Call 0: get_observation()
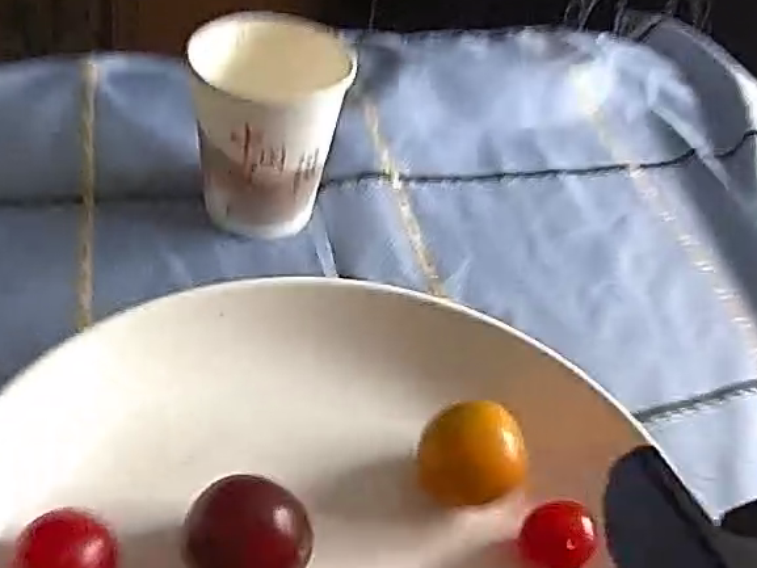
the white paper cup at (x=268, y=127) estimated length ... 104 mm
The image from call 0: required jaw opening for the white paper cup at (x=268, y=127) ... 63 mm
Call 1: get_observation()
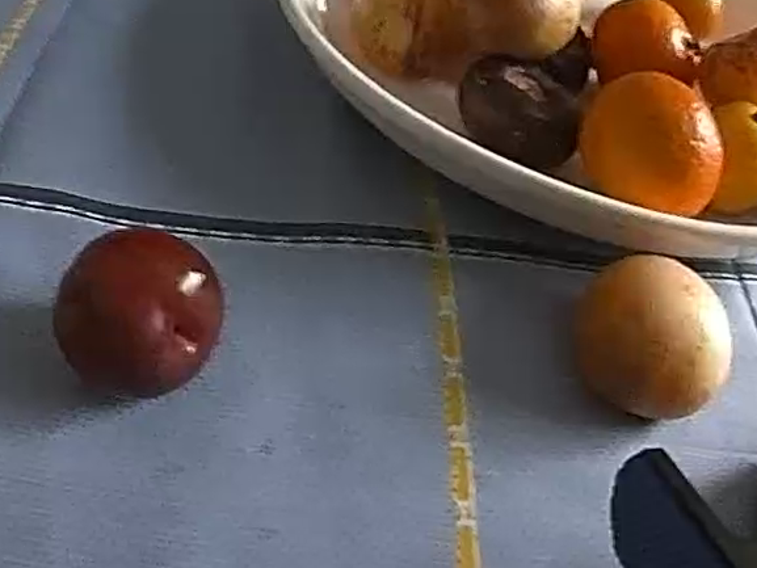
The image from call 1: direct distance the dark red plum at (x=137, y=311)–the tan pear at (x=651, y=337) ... 125 mm
